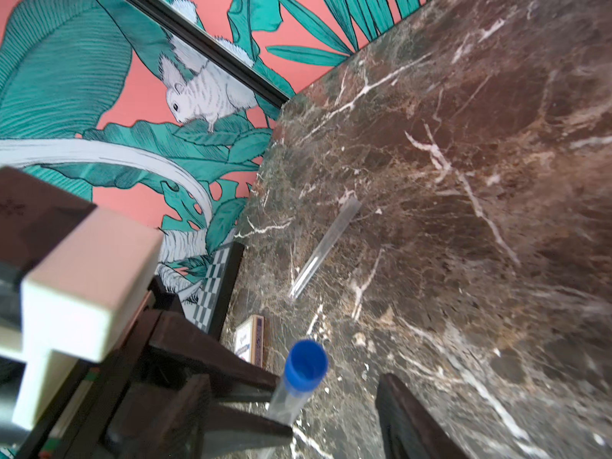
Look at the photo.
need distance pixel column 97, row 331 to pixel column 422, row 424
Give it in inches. It's about 3.3 inches.
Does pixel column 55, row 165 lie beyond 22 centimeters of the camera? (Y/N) Y
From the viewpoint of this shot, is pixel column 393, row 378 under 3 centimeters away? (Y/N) N
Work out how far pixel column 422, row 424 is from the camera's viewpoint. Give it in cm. Estimated at 6.7 centimeters.
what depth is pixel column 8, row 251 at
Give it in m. Around 0.053 meters.
